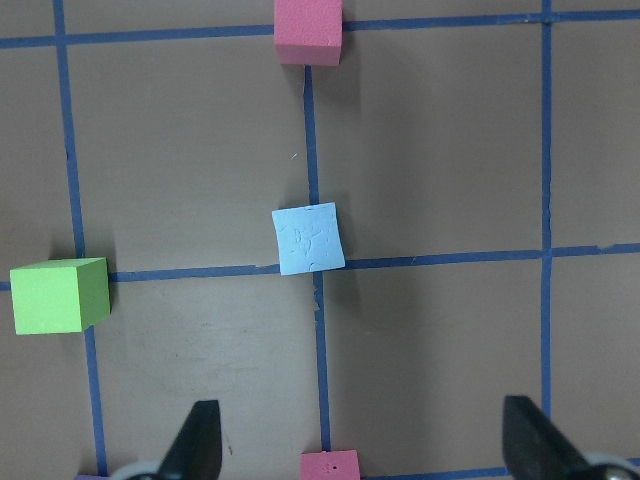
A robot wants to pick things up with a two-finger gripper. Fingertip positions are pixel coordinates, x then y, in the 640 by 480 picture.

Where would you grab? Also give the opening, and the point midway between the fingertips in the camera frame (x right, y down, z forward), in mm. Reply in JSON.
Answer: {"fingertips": [[55, 336], [71, 250]], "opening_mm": 86, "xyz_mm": [-249, 50, 445]}

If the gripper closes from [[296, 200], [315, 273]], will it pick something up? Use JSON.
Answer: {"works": true}

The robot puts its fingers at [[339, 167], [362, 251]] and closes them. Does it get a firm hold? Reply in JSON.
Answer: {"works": false, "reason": "slips"}

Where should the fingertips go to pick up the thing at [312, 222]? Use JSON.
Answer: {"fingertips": [[269, 242], [348, 231]]}

